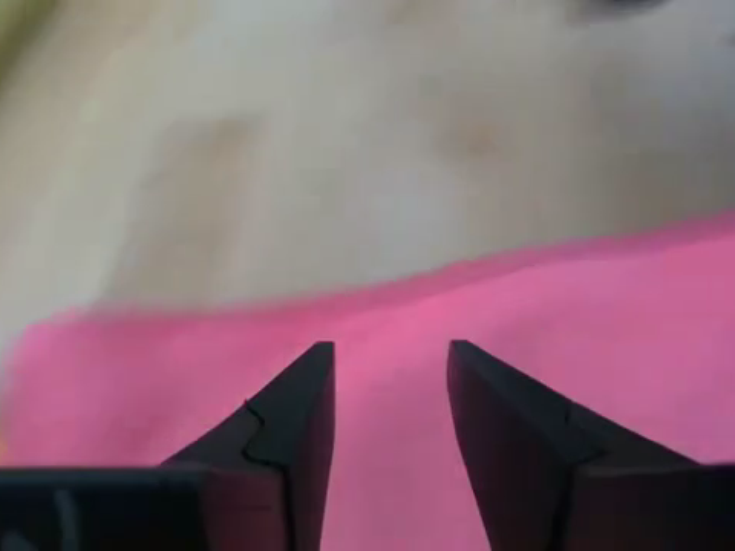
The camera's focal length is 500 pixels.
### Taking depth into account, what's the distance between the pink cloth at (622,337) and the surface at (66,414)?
18.2 cm

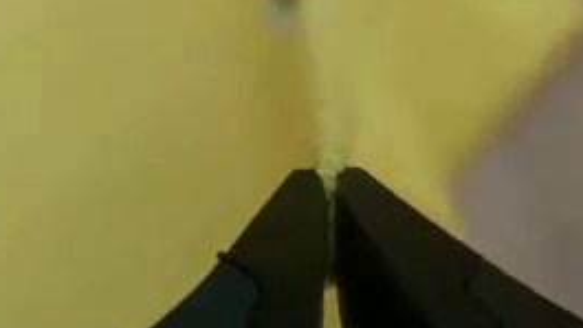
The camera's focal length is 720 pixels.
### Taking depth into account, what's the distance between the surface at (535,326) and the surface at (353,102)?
8.5 cm

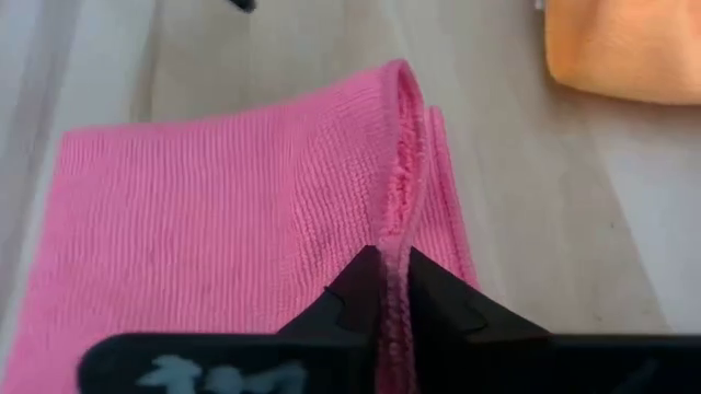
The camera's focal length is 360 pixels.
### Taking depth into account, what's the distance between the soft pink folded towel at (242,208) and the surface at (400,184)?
6.2 cm

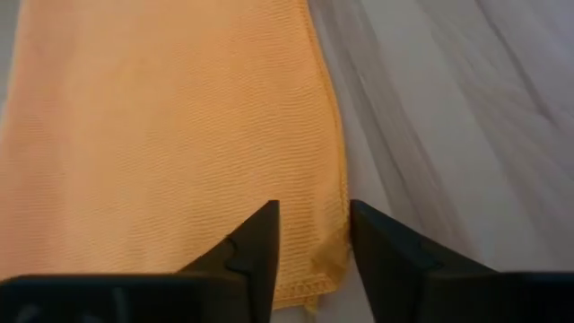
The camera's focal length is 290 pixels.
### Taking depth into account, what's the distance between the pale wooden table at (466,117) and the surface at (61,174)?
21.9 cm

